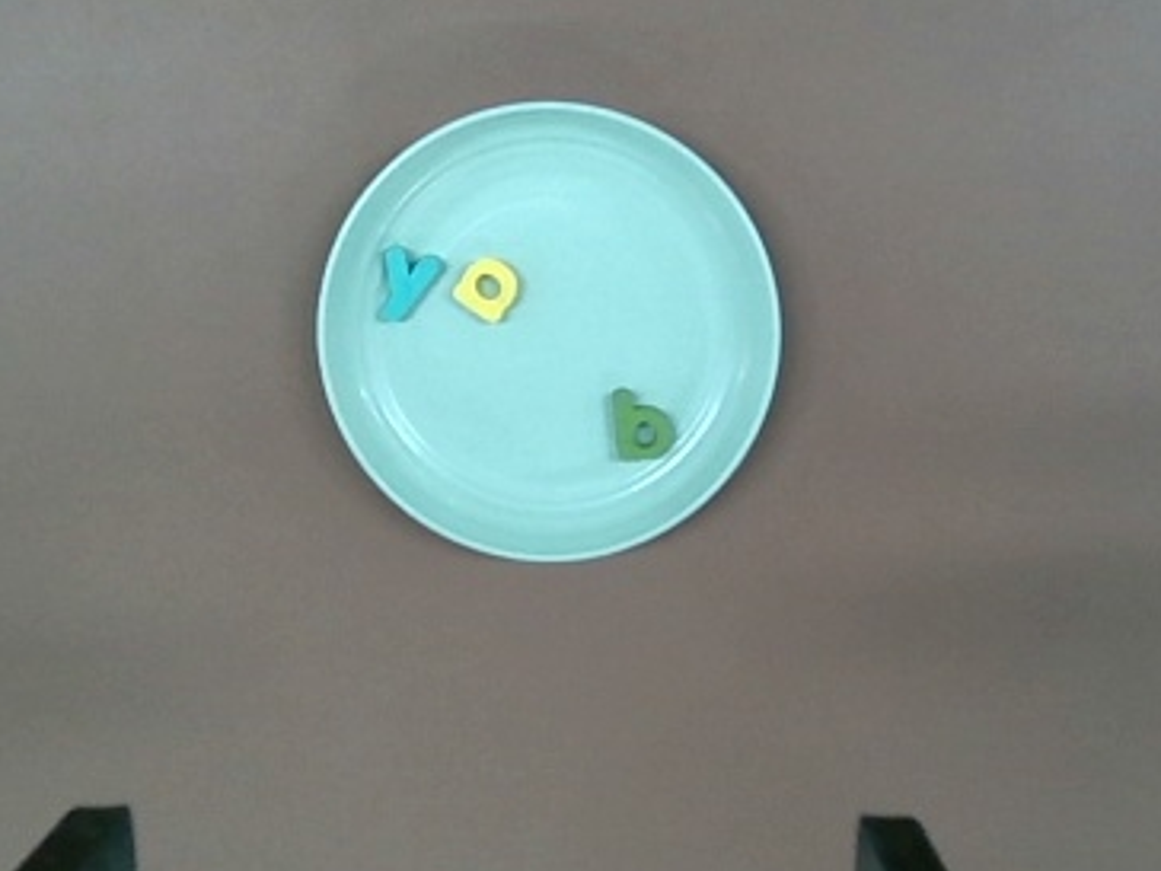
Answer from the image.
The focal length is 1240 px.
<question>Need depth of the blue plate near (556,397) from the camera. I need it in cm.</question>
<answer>~55.5cm</answer>
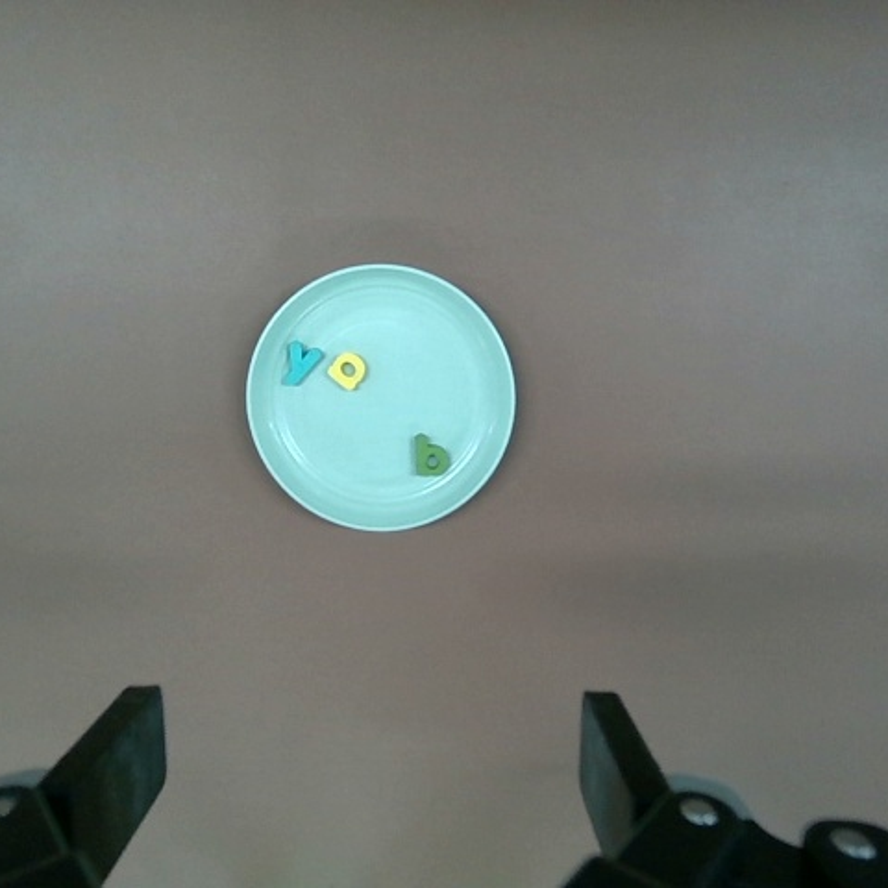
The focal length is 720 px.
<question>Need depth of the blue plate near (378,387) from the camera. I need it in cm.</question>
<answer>~54.8cm</answer>
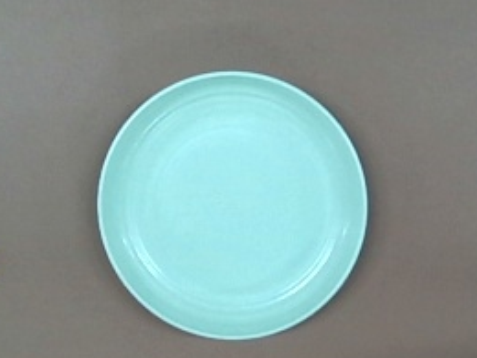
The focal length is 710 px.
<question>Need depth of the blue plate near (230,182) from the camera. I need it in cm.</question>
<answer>~53.9cm</answer>
